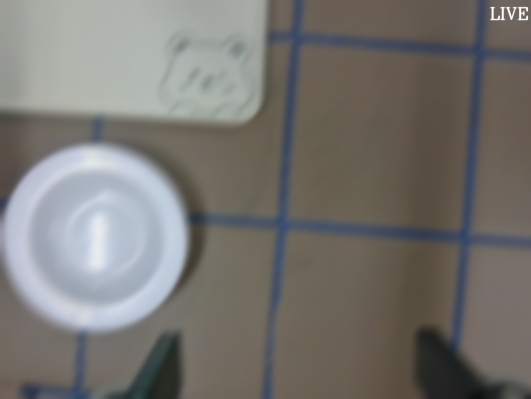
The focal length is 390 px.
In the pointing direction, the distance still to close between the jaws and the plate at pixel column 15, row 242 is 30.2 centimeters.
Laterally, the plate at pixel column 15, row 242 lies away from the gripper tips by 31.6 centimeters to the left.
